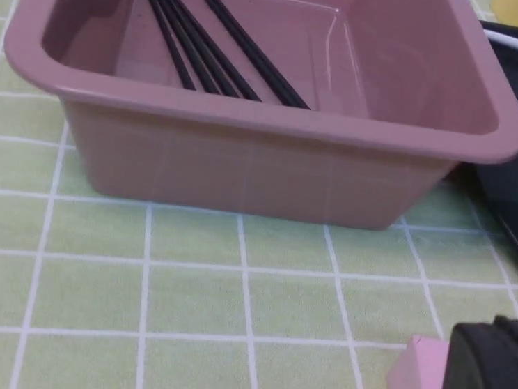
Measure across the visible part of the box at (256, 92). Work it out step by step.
Real span: about 21.0 cm
Opposite edges: (49, 92), (512, 92)
Apparent span = 512 - 49 = 463 px
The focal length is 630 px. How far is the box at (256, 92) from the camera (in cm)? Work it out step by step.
Distance = focal length * real span / apparent span = 630 * 21.0 / 463 = 28.6 cm
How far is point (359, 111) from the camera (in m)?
0.421
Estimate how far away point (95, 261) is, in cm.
29.5
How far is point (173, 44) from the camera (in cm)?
42.4
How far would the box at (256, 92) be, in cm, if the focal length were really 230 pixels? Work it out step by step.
Distance = focal length * real span / apparent span = 230 * 21.0 / 463 = 10.4 cm
